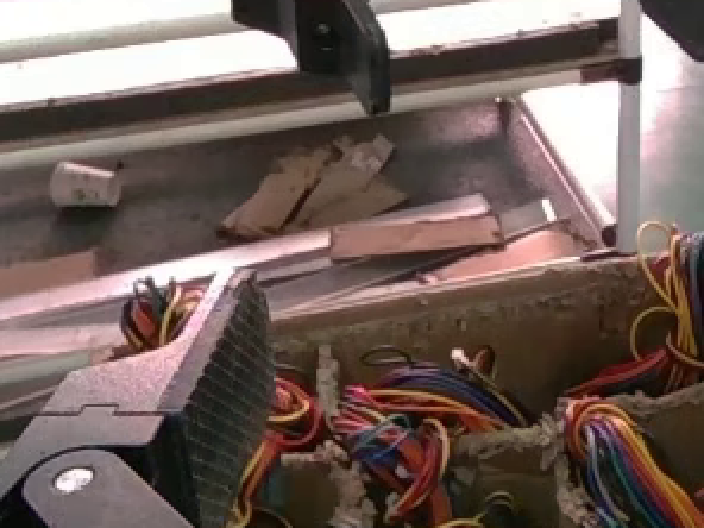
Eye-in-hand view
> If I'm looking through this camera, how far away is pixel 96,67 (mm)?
approx. 1146 millimeters
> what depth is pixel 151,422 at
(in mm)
approx. 116 millimeters
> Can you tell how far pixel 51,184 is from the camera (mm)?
approx. 1707 millimeters
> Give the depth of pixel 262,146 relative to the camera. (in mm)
approx. 1822 millimeters
